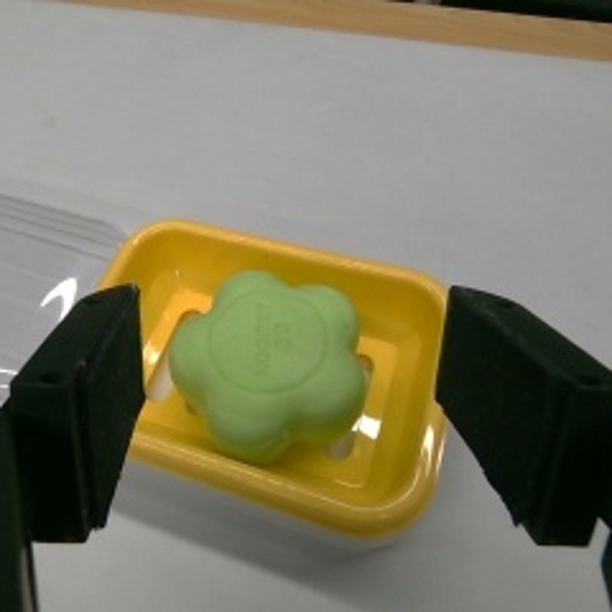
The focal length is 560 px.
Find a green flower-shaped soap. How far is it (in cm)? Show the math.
Position in the image: (266, 368)
Endpoints: (179, 390), (354, 336)
Apparent size = √((354 - 179)² + (390 - 336)²) = 183 px
Physical size ≈ 5.9 cm
Depth = focal length · physical size / apparent size = 560 · 5.9 / 183 = 18.1 cm
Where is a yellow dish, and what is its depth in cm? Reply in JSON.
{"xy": [174, 274], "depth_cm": 23.2}
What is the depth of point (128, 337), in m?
0.092
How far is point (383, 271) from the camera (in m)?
0.199
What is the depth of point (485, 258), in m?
0.242
